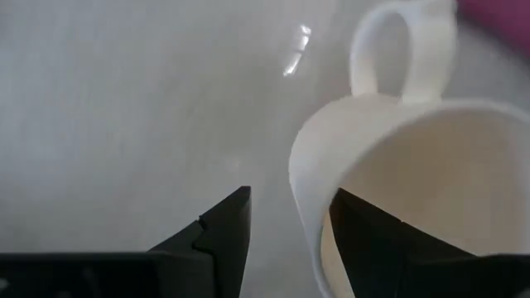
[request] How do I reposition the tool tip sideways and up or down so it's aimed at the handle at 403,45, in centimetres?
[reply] Right 7.4 cm, then up 6.1 cm.
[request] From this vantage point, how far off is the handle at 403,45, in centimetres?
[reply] 16.5 cm.
